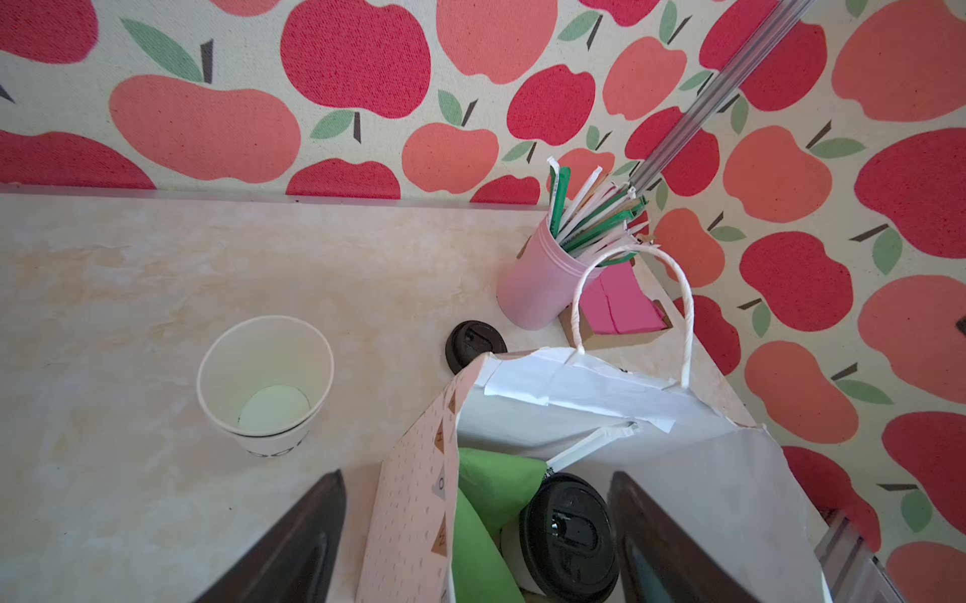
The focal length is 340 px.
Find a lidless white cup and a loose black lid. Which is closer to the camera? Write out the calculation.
Lidless white cup: pixel (265, 381), depth ~ 32.9 cm
Loose black lid: pixel (473, 344), depth ~ 46.2 cm
Compare the depths: 32.9 < 46.2
Answer: lidless white cup
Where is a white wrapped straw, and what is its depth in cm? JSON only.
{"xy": [590, 444], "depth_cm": 27.3}
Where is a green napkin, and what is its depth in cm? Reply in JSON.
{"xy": [491, 485], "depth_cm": 26.6}
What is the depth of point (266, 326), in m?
0.278
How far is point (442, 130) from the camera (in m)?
0.521
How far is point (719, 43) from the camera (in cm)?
62.7
